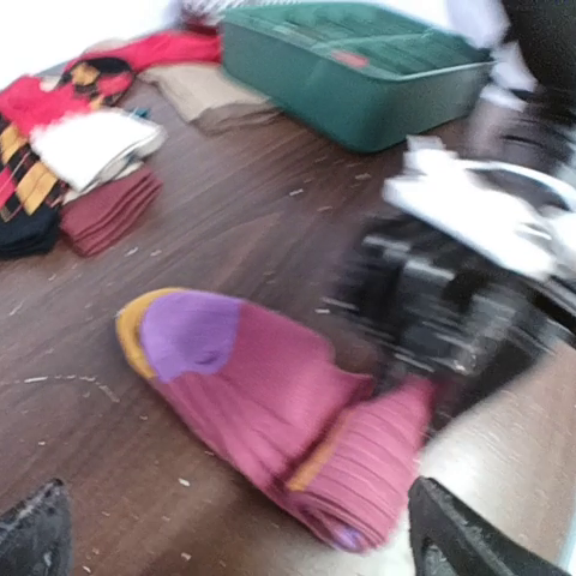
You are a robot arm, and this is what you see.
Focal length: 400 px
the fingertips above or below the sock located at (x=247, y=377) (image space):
below
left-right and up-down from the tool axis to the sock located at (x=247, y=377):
0.1 inches right; 0.9 inches down
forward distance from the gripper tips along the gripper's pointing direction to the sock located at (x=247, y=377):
3.5 inches
